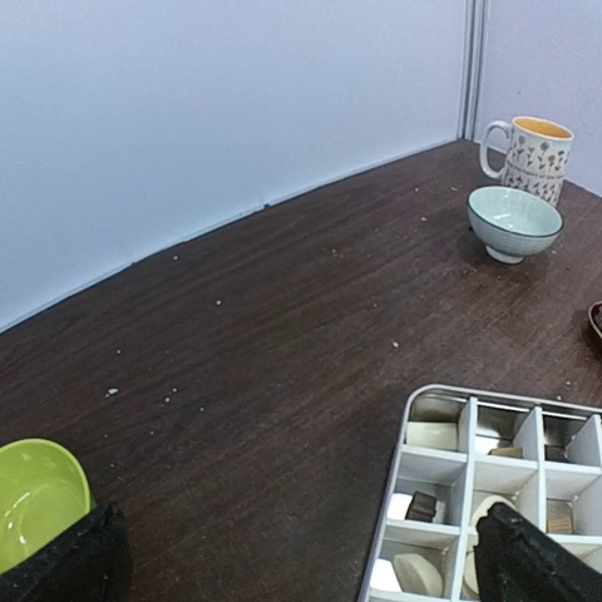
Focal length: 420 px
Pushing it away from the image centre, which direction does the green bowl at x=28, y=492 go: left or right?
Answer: left
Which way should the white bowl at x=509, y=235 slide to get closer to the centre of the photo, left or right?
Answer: left
